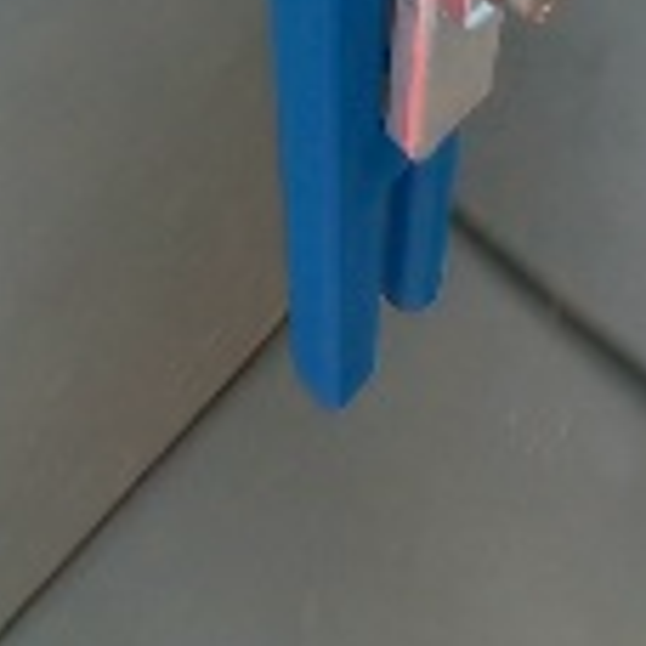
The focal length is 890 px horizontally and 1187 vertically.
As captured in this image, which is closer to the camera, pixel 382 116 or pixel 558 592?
pixel 382 116

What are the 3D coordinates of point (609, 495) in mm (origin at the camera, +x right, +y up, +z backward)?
(133, -60, -417)

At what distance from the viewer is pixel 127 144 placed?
1.339ft

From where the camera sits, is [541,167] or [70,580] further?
[541,167]

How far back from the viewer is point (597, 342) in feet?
1.48

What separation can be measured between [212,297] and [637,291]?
0.683 feet

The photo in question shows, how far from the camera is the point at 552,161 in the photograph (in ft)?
1.49

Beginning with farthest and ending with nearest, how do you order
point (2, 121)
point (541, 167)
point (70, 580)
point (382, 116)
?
point (541, 167), point (70, 580), point (2, 121), point (382, 116)

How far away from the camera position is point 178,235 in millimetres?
423

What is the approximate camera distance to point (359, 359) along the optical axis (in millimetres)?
187

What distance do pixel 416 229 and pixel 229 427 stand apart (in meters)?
0.27

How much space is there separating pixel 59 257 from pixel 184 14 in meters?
0.11

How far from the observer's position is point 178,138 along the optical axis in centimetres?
42.1

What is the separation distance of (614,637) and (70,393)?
0.25 meters

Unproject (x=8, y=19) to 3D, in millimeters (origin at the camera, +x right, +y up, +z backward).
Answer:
(-136, 99, -378)

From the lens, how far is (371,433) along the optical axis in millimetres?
435

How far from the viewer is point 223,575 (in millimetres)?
405

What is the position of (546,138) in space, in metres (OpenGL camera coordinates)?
(0.116, 0.072, -0.456)

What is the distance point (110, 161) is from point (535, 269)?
21.8 centimetres

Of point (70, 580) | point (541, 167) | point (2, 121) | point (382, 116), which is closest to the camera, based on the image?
point (382, 116)

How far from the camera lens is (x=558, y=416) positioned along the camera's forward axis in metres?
0.44

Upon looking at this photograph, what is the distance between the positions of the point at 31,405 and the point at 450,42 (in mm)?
310
